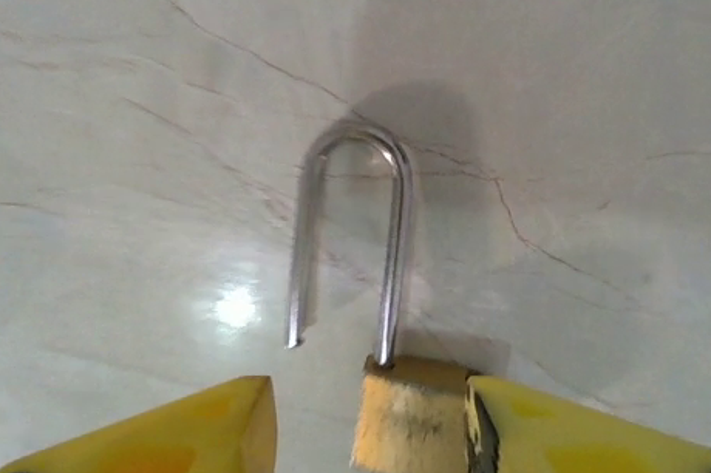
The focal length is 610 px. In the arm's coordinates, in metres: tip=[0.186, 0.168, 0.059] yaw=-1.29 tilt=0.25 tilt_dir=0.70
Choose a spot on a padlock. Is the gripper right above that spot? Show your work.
Padlock: pixel (413, 425)
Spot straight below the gripper: (389, 284)
Offset right in the image ≈ 0.007 m
Offset up in the image ≈ -0.028 m
Image right, in the arm's axes = (cos(yaw), sin(yaw)) = (cos(-1.29), sin(-1.29)) = (0.277, -0.961)
Image up, in the arm's axes = (-sin(yaw), cos(yaw)) = (0.961, 0.277)
Move = offset right × image right + offset up × image up = 0.007 × (0.277, -0.961) + (-0.028) × (0.961, 0.277) = (-0.025, -0.014) m
New position = tip + move = (0.186, 0.168) + (-0.025, -0.014) = (0.161, 0.154) m
Length of the move = √((-0.025)² + (-0.014)²) = 0.029 m
Lined up (within 0.02 m)? 0.029 ≥ 0.02, so no
